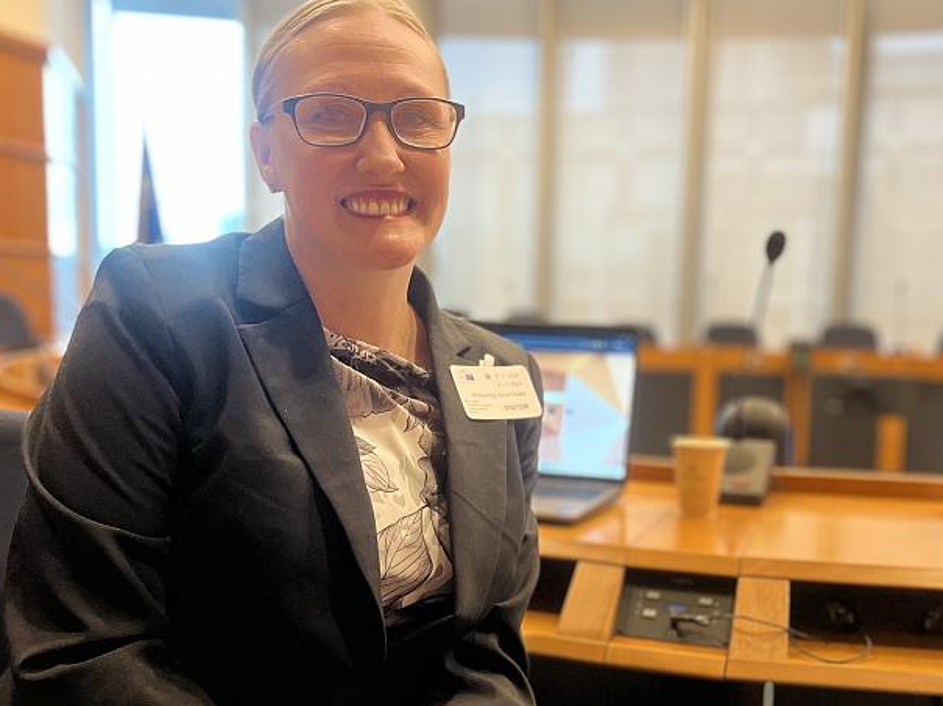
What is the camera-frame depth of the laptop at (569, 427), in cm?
191.3
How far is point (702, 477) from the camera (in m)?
1.77
